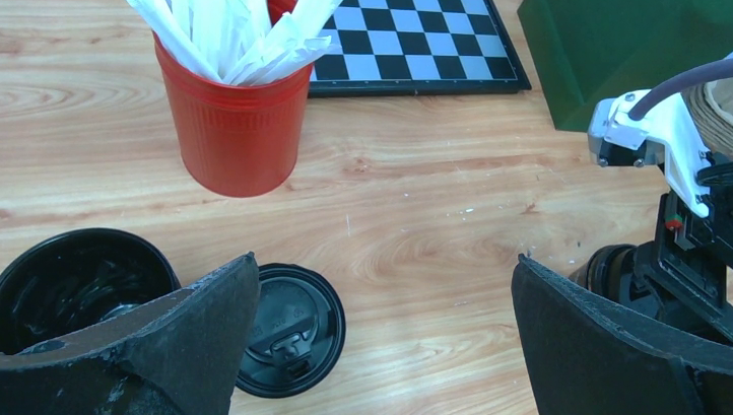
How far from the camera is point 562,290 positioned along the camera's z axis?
0.353 ft

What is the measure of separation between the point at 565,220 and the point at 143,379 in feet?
1.582

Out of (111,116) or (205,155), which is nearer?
(205,155)

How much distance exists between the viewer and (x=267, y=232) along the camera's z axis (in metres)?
0.399

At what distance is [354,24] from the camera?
1.661ft

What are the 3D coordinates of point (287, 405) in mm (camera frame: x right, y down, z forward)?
(-61, 154, 342)

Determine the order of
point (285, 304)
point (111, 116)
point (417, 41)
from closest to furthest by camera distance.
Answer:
point (285, 304) → point (111, 116) → point (417, 41)

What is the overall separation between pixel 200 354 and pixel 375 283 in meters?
0.303

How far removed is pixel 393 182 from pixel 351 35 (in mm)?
180

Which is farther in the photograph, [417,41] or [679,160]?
[417,41]

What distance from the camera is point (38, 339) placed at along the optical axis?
0.253 m

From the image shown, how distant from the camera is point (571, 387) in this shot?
99 mm

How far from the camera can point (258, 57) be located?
9.78 inches

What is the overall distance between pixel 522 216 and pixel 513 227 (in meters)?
0.020

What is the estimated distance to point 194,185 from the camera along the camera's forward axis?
0.403 metres

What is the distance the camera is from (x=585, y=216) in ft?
1.612

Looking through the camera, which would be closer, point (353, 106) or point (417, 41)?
point (353, 106)

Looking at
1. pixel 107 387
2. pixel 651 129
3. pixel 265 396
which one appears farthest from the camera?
pixel 265 396

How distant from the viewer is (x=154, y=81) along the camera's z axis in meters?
0.439

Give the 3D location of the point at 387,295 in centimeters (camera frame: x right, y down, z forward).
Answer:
(2.0, 8.0, 39.8)

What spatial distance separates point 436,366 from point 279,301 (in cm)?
15.5

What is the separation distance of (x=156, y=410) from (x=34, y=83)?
44.2 cm

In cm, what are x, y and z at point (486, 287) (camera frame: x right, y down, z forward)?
(11.9, 7.9, 42.4)
